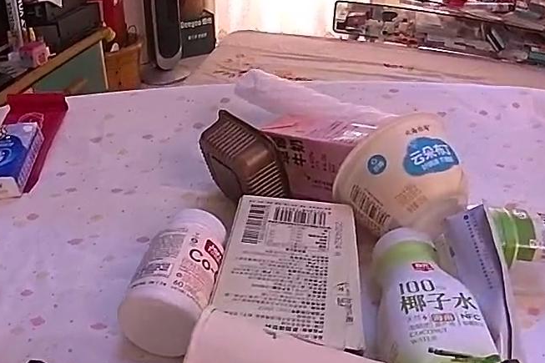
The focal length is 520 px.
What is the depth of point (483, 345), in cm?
21.2
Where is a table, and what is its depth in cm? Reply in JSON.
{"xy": [37, 279], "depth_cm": 32.1}
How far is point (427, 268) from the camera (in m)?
0.269
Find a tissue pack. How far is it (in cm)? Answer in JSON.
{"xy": [5, 164], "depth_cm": 38.9}
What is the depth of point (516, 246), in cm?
27.9
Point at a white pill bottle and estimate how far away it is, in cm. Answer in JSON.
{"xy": [174, 279], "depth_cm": 25.9}
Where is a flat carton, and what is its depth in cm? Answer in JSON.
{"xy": [290, 266], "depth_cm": 28.6}
